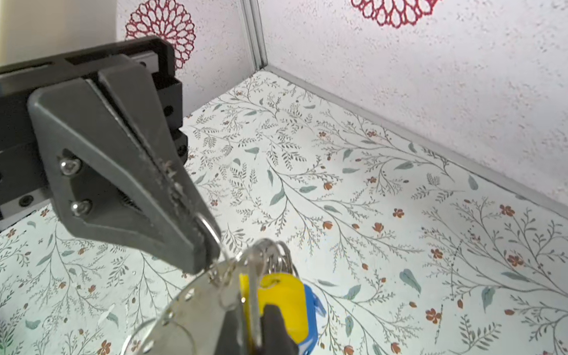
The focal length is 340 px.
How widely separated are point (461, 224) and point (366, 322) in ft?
0.65

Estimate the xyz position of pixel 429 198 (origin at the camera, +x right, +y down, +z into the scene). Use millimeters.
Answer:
(222, 26, 556)

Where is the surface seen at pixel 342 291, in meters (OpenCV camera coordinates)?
(0.074, 0.138, 0.480)

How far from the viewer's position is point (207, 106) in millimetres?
804

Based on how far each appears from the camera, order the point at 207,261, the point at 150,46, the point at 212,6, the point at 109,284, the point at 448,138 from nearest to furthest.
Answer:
the point at 207,261 → the point at 150,46 → the point at 109,284 → the point at 448,138 → the point at 212,6

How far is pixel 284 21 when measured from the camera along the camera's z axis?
0.78 metres

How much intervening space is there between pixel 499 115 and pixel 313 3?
390 millimetres

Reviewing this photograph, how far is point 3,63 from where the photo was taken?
119mm

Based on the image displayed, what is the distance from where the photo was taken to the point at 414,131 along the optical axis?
0.68 metres

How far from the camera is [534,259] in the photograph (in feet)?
1.56

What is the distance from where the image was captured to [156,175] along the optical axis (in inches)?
4.51

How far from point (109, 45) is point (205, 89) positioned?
75.6cm

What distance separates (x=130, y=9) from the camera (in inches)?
25.45

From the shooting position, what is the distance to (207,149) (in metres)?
0.70

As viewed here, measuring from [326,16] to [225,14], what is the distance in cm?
27.7

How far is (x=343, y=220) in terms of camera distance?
551 mm

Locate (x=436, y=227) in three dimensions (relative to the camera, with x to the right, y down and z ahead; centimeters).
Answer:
(21.5, 6.2, 52.2)

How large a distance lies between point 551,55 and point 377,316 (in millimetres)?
378

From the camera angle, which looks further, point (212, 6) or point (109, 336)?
point (212, 6)

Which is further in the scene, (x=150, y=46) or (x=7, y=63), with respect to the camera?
(x=150, y=46)

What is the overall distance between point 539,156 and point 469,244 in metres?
0.17

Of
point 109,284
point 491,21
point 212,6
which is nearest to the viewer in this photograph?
point 491,21

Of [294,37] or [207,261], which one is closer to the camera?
[207,261]
